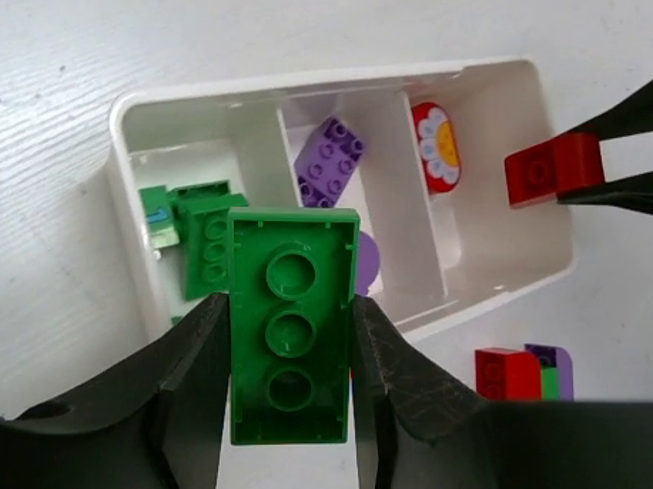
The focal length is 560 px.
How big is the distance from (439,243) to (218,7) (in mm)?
227

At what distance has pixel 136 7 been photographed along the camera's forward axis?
318 mm

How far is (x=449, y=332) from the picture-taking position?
1.414 feet

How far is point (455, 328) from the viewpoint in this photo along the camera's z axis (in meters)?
0.43

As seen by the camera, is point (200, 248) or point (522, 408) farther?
point (200, 248)

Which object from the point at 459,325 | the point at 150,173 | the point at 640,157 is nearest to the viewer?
the point at 150,173

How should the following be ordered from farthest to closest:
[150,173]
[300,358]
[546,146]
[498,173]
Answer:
[498,173] → [546,146] → [150,173] → [300,358]

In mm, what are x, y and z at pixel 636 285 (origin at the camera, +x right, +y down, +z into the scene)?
(308, 41, 561)

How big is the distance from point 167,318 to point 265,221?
11.4 cm

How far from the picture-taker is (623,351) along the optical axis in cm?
54.4

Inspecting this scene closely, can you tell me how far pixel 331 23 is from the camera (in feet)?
1.27

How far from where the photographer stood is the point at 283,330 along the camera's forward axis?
0.14m

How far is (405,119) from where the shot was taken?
33.5 cm

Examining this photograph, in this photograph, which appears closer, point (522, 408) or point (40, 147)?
point (522, 408)

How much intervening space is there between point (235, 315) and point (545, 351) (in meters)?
0.38

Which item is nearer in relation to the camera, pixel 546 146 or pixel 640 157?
pixel 546 146

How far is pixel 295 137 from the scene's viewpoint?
1.189 ft

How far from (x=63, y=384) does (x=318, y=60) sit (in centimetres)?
25.6

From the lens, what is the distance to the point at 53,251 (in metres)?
0.29

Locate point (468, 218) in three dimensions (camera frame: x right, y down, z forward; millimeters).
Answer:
(107, -19, 428)

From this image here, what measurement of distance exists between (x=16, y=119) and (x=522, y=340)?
40.2 cm

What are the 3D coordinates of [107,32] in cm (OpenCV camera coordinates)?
(-12.3, -11.9, 30.9)

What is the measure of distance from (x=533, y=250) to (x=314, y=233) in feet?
0.95
